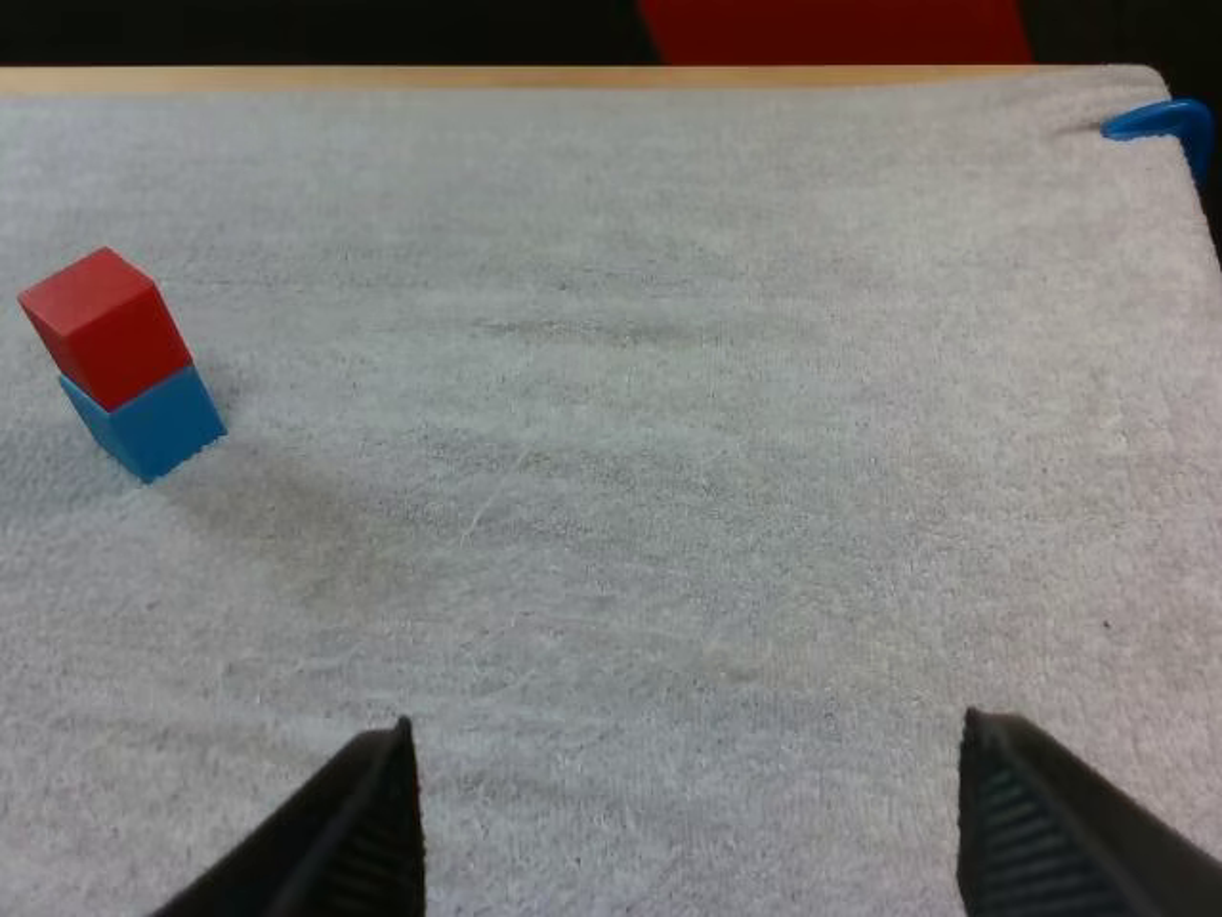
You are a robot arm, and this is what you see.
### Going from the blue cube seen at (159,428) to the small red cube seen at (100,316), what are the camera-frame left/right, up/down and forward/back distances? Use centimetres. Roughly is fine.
Left by 1 centimetre, up by 4 centimetres and back by 4 centimetres.

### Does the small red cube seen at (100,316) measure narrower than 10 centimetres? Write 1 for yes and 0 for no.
1

